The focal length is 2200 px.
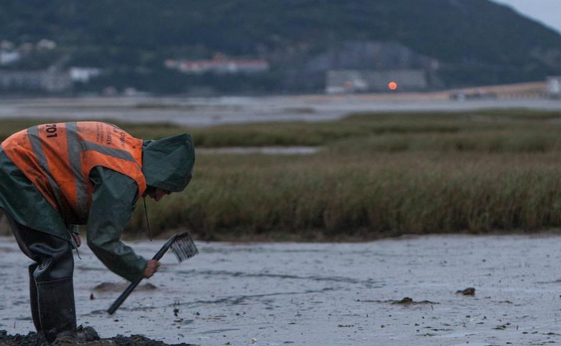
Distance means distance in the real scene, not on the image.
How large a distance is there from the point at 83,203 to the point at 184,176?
0.62 meters

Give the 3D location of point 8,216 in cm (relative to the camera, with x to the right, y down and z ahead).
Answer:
(-164, 26, 1329)

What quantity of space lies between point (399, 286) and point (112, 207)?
6.81 m

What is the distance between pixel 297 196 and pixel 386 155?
1312cm

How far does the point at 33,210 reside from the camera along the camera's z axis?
13.0 m

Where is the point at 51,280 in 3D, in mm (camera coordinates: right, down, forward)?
(-1412, 664, 13625)

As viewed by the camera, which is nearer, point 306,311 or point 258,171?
point 306,311

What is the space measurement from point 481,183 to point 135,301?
9746mm

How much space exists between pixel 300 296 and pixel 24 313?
235 cm

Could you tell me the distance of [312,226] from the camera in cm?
2755

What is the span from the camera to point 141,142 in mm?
13124

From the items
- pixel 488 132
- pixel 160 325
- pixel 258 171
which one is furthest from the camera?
pixel 488 132

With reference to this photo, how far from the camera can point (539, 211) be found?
85.6 feet

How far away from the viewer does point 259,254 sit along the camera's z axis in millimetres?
23930

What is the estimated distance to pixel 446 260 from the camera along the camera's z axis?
21880 mm

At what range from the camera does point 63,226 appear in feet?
43.5

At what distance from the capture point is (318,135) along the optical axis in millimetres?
62507

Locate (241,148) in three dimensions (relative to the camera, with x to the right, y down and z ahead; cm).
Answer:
(-103, -66, 5848)

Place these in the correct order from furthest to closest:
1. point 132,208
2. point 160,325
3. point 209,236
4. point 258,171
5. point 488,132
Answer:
point 488,132, point 258,171, point 209,236, point 160,325, point 132,208

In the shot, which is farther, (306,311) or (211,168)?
(211,168)

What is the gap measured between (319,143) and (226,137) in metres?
2.64

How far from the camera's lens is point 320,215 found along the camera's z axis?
1085 inches
